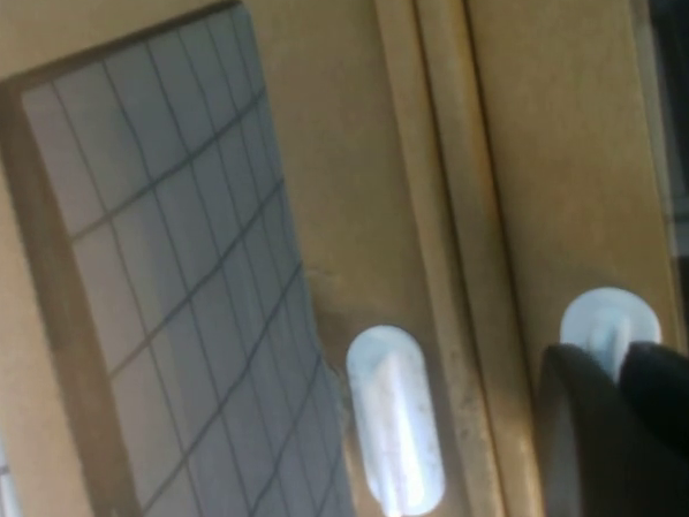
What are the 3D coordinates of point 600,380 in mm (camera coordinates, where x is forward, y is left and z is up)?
(100, -37, -17)

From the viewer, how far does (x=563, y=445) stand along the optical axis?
4.07 inches

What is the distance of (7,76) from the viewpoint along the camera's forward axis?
163 mm

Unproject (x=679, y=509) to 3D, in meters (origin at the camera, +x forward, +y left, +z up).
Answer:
(0.069, -0.033, -0.025)

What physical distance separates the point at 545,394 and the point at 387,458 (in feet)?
0.122

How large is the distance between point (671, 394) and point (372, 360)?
0.055 metres

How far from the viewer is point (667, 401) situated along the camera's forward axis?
3.85 inches

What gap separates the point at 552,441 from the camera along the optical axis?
11.3 centimetres

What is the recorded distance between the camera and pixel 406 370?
13.5cm

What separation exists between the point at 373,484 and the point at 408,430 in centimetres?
1.5

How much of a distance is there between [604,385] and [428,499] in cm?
5.4

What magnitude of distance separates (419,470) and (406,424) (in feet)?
0.033

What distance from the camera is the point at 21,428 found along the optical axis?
7.17 inches

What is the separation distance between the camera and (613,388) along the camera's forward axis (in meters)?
0.098

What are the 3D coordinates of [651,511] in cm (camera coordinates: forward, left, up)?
(6.8, -3.0, -2.5)

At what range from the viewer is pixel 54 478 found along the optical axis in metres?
0.181

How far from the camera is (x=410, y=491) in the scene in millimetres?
140
